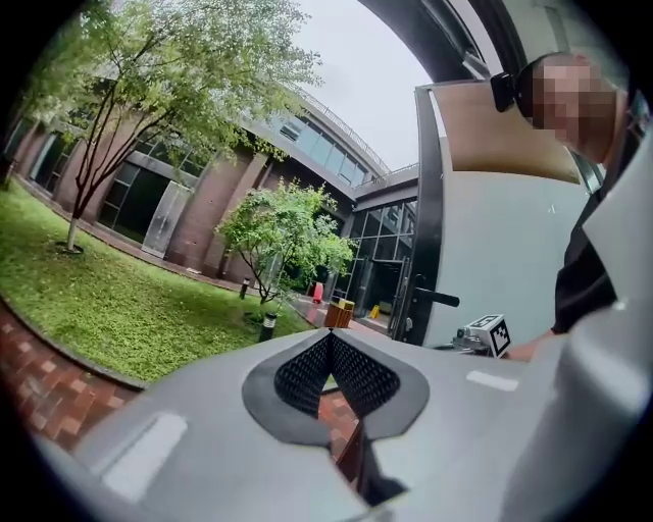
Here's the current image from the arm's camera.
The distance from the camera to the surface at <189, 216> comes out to 13.1 ft.
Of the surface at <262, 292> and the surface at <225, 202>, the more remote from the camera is the surface at <225, 202>.
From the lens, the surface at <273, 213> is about 8.0 ft away.
